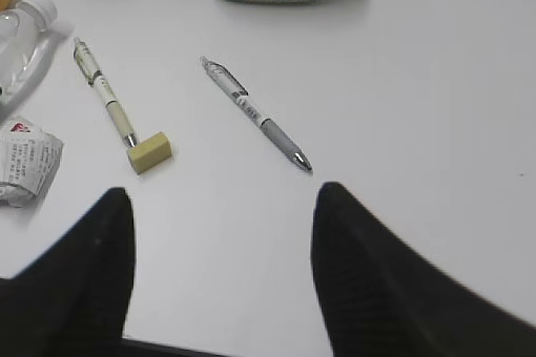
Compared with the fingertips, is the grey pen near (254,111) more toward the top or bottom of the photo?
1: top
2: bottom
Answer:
1
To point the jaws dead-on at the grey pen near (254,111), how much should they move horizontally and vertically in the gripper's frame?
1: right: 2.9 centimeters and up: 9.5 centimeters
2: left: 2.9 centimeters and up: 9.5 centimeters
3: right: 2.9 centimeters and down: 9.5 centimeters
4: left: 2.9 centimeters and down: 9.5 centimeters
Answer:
3
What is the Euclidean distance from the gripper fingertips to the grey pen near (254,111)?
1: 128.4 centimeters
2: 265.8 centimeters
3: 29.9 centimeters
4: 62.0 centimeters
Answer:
3
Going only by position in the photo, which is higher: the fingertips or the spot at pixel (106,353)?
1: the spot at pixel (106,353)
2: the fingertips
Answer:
2
